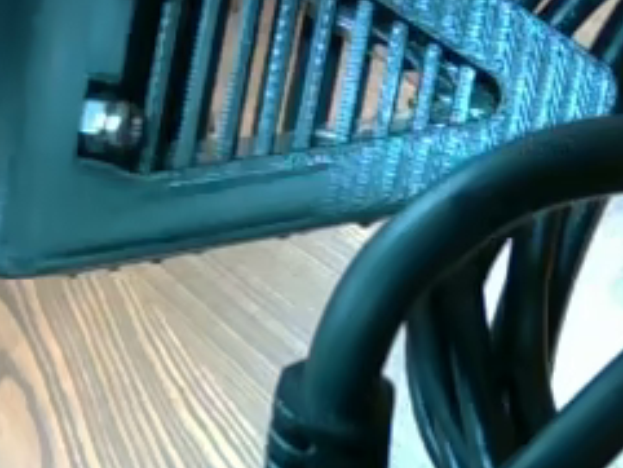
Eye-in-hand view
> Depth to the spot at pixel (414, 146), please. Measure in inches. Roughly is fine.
4
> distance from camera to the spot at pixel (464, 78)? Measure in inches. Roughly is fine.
4
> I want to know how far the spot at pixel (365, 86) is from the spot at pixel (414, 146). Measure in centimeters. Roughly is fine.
1
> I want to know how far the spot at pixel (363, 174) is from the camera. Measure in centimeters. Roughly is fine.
11
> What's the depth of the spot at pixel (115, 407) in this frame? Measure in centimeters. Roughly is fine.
52
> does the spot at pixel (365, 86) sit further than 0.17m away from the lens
no
